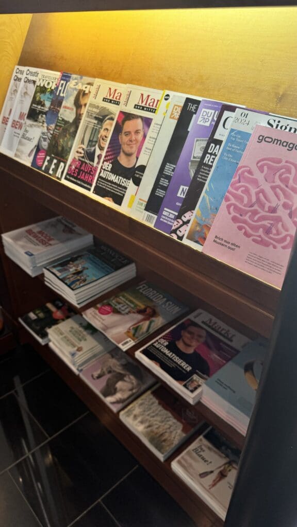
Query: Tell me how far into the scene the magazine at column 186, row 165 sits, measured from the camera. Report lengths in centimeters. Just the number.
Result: 93.6
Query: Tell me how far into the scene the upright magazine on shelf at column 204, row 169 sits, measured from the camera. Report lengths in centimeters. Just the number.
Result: 90.9
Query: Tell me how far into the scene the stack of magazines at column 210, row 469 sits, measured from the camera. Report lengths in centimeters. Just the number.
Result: 123.2
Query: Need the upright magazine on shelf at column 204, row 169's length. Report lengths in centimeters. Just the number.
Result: 26.2
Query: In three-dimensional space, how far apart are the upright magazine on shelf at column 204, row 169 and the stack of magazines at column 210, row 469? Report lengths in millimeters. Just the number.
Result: 753
